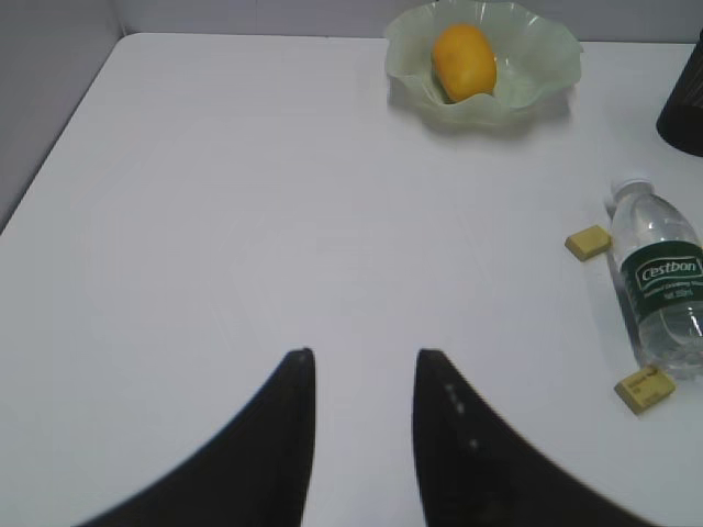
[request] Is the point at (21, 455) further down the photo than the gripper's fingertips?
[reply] Yep.
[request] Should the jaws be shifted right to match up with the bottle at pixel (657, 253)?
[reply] yep
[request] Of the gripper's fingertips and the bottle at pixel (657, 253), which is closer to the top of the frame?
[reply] The bottle at pixel (657, 253) is nearer the top of the frame than the gripper's fingertips.
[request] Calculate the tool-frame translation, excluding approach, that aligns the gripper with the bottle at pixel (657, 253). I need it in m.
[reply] Shift 0.213 m to the right and 0.072 m down.
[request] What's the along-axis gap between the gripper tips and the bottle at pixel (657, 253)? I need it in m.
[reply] Looks like 0.259 m.
